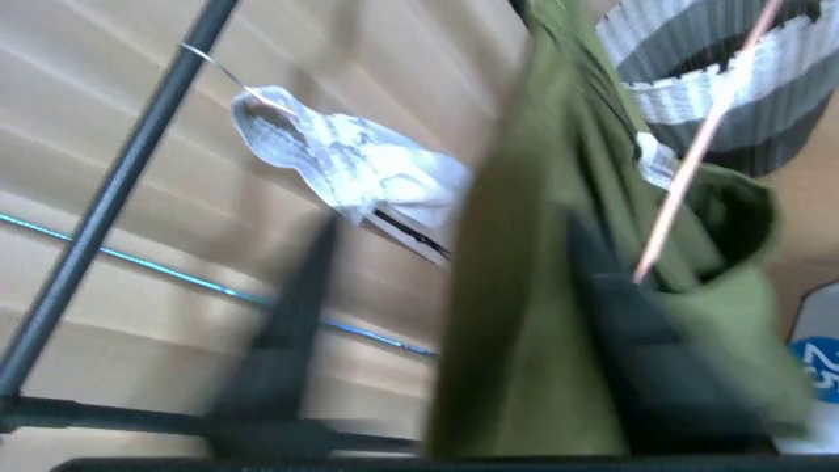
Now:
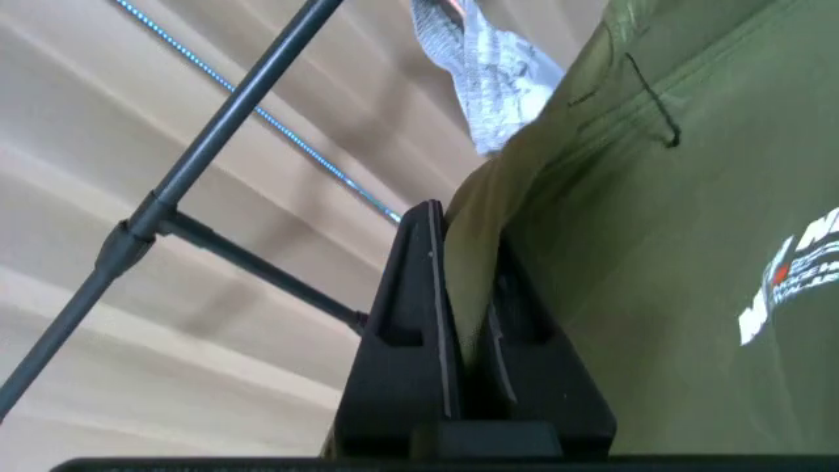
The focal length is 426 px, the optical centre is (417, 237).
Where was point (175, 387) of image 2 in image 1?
out of view
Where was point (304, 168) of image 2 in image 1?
[175, 293]
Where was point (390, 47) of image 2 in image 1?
[231, 152]
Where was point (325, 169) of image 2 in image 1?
[198, 287]
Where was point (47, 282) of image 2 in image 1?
out of view
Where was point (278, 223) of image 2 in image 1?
[161, 359]
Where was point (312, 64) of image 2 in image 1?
[155, 189]
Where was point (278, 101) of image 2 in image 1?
[125, 235]
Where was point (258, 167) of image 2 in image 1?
[121, 308]
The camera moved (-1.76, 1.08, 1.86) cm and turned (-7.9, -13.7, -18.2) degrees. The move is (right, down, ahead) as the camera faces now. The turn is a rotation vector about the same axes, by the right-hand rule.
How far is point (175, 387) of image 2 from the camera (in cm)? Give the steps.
Same point in image 1: out of view, so can't triangulate
Depth ≈ 78.2 cm
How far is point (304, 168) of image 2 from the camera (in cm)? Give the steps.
Same point in image 1: (175, 293)
Lens distortion: small
With the camera's turn undone = (175, 293) rotated by (7.9, 13.7, 18.2) degrees = (298, 176)
Shift in y = 176 − 168 = 8 px, too small to triangulate
Depth ≈ 66.3 cm
